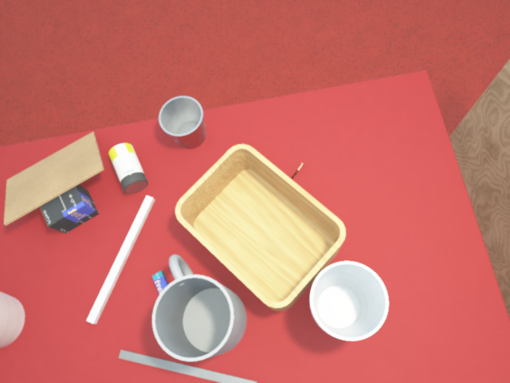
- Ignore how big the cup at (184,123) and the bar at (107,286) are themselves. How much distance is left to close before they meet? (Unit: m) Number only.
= 0.081
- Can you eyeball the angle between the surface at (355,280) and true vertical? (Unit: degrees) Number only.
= 6
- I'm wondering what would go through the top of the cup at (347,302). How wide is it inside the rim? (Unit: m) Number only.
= 0.068
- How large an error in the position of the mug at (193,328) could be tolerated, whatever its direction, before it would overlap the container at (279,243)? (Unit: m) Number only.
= 0.016
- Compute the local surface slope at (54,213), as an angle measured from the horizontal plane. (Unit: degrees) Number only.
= 0
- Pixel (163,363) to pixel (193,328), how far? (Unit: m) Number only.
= 0.052
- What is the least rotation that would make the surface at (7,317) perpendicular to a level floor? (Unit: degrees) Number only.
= 10
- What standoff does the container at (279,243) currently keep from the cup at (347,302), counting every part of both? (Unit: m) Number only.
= 0.006
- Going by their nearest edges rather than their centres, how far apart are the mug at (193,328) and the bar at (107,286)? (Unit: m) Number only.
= 0.085
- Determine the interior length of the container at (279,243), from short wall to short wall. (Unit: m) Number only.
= 0.159
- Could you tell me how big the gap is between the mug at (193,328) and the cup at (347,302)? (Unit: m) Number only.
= 0.074
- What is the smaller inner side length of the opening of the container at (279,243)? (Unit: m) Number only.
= 0.110
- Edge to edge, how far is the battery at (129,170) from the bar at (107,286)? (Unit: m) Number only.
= 0.013
